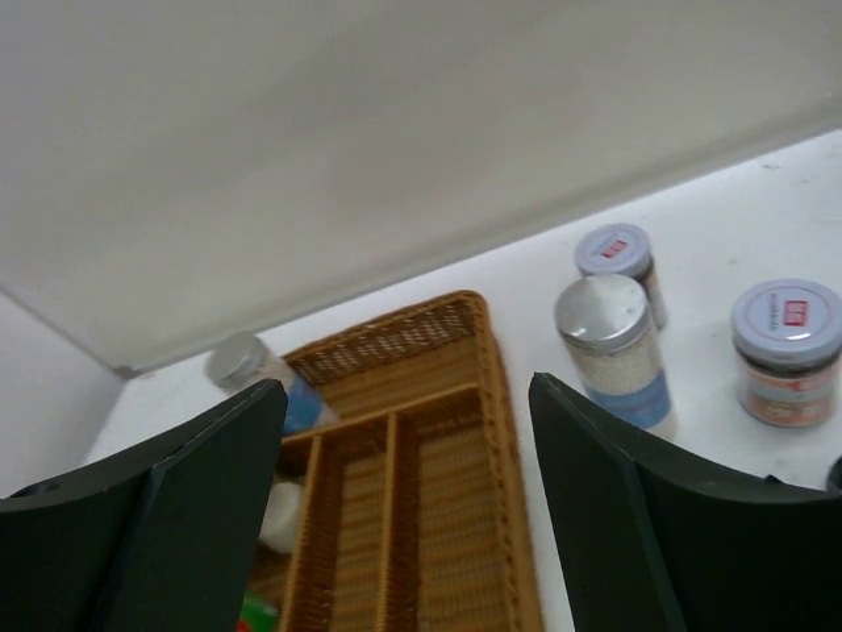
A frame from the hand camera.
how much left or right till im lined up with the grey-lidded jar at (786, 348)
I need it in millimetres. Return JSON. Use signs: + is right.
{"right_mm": 227}

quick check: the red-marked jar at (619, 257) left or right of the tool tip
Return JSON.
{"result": "right"}

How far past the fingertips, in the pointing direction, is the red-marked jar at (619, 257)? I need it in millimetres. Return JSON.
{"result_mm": 229}

